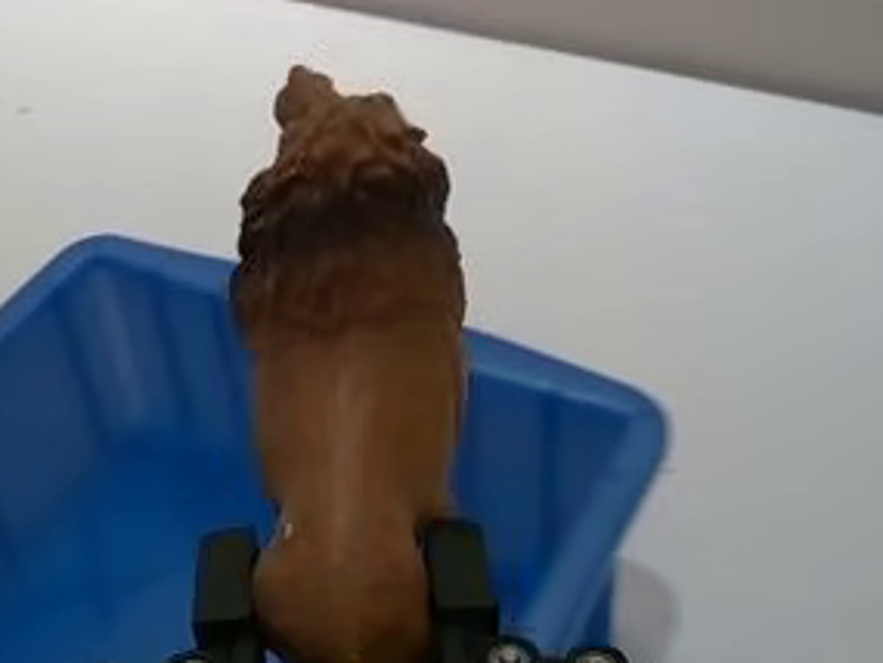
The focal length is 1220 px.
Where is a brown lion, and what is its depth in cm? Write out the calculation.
Pixel: (345, 329)
Edges: (258, 441), (456, 441)
Size in pixels = 456 - 258 = 198 px
True size ≈ 2.7 cm
Distance = focal length × true size / size in pixels = 1220 × 2.7 / 198 = 16.6 cm
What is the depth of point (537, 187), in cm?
47.7
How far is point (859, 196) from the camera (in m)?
0.450
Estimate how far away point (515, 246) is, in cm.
44.9
